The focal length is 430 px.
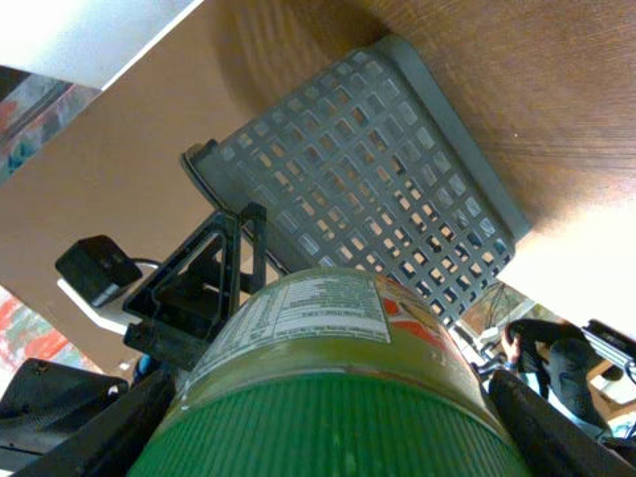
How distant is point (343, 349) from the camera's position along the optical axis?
0.244ft

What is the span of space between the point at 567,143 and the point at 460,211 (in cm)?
17.7

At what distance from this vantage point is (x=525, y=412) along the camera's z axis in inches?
3.14

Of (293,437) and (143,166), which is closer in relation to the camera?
(293,437)

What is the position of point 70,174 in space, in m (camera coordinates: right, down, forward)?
(-0.457, -0.119, 0.803)

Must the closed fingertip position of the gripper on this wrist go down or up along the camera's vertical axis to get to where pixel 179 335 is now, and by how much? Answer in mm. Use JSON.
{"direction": "down", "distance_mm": 22}

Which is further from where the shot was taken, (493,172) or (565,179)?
(493,172)

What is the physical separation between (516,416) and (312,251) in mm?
414

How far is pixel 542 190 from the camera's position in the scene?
46.4 centimetres

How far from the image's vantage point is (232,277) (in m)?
0.259

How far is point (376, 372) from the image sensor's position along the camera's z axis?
7.0cm

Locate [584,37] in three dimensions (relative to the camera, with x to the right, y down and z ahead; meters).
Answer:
(0.171, -0.128, 0.267)

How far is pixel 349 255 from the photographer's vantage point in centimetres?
50.7

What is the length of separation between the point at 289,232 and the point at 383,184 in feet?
0.401

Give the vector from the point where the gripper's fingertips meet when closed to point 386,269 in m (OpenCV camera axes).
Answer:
(0.081, 0.003, 0.425)

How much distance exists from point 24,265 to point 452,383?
935mm

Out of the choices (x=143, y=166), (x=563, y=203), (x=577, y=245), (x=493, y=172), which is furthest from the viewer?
(x=143, y=166)

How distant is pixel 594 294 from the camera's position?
55.4 cm

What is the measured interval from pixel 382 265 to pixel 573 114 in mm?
259

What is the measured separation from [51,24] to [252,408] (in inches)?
23.81

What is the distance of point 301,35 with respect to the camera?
815 millimetres

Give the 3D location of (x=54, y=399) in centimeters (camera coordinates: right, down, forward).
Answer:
(-17.3, 10.6, 28.5)

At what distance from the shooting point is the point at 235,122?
840 mm

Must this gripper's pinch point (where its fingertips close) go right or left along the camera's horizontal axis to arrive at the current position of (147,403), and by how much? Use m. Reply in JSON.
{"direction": "left", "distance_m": 0.036}

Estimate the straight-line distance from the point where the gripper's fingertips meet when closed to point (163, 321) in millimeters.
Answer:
186

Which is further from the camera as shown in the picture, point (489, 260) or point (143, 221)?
point (143, 221)

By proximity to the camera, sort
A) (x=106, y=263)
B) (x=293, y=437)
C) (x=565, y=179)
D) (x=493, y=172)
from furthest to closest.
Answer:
(x=493, y=172) > (x=565, y=179) > (x=106, y=263) > (x=293, y=437)
